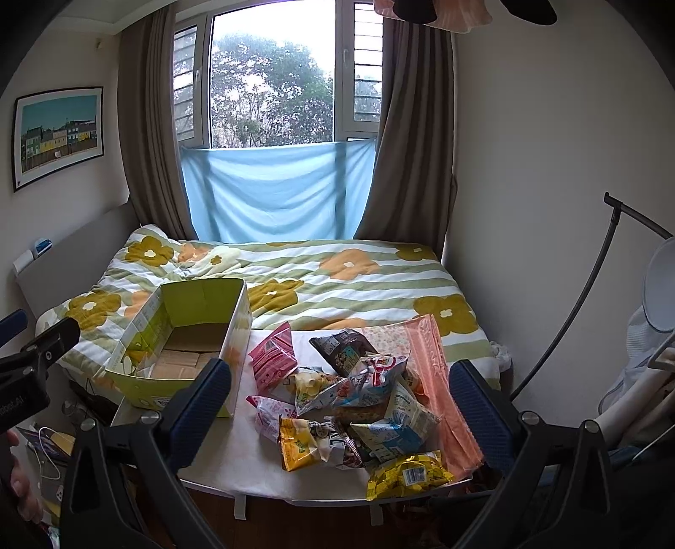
Checking: how far is pixel 392,205 from pixel 288,424 (centimeters)? Tell me briefly. Best guess: 143.5cm.
is pixel 162,448 behind pixel 325,198 depth-wise
True or false? false
Checking: how far is pixel 288,424 from my camera right now (centimeters)? Tell me briefly. About 35.2cm from the camera.
What distance is pixel 321,270 from the camera at (centimeters)? Tell me briefly. About 119.5cm.
Need the closer of pixel 392,205 and pixel 151,287 to the camera. Tell me briefly. Pixel 151,287 sits closer.
